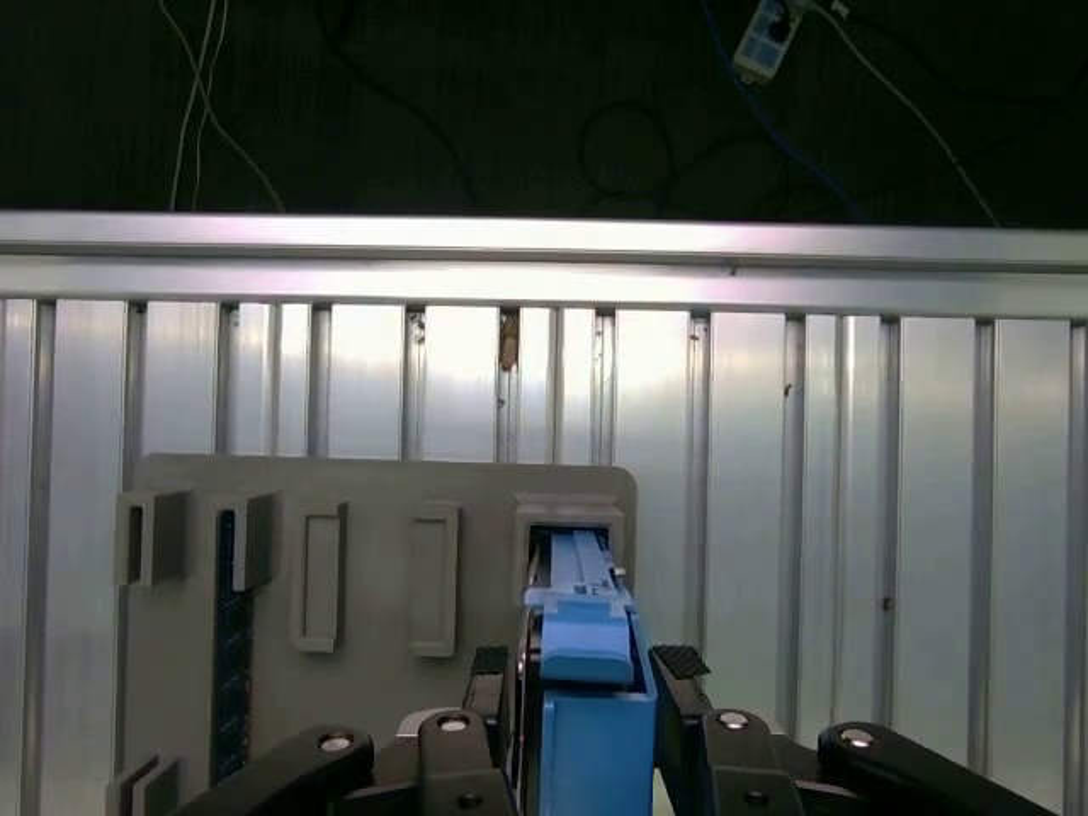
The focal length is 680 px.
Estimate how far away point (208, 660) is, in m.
0.274
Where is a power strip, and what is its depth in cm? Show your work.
Pixel: (776, 33)
Edges: (748, 29), (788, 48)
Size in the image = √((788 - 748)² + (48 - 29)²) = 44 px
True size ≈ 7.3 cm
Distance from the camera = focal length · true size / size in the image = 680 · 7.3 / 44 = 112.8 cm
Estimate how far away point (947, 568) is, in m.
0.277
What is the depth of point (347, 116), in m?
1.121
